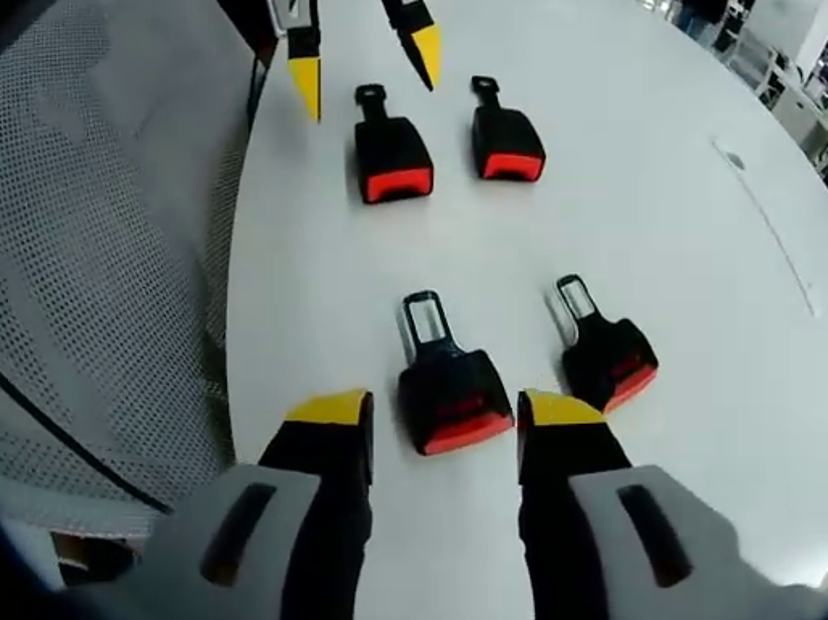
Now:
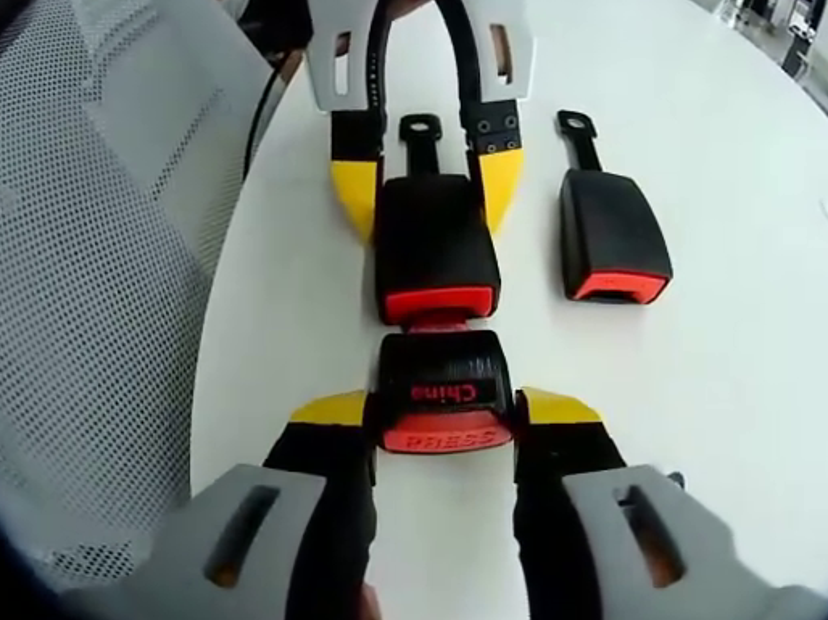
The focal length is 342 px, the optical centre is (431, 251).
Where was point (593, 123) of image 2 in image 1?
[497, 83]
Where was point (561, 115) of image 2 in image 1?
[474, 79]
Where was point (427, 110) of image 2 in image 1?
[374, 81]
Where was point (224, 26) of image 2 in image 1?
[224, 23]
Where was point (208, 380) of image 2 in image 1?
[244, 254]
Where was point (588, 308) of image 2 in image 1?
[494, 185]
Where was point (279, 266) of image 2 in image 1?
[290, 179]
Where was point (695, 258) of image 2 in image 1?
[574, 164]
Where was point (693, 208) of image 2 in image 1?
[573, 134]
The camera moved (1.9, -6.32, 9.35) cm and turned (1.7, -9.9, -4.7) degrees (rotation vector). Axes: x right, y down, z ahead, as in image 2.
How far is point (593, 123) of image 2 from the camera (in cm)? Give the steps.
Same point in image 1: (497, 83)
Lens distortion: too large to triangulate
Depth by eye ≈ 21.7 cm
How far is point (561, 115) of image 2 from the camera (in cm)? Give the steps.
Same point in image 1: (474, 79)
Lens distortion: too large to triangulate
Depth by eye ≈ 21.5 cm
